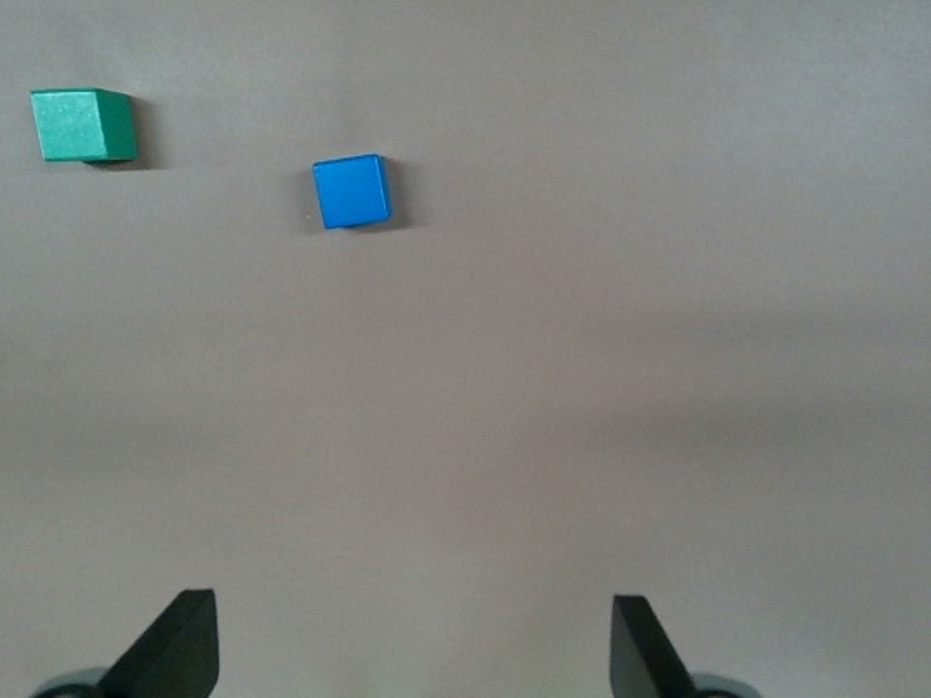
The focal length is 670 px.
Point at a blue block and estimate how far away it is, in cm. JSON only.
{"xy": [351, 184], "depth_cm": 50.4}
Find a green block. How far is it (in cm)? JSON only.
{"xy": [85, 124], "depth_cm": 48.8}
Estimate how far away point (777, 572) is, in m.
0.659
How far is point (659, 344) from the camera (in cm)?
59.3
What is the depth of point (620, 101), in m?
0.536
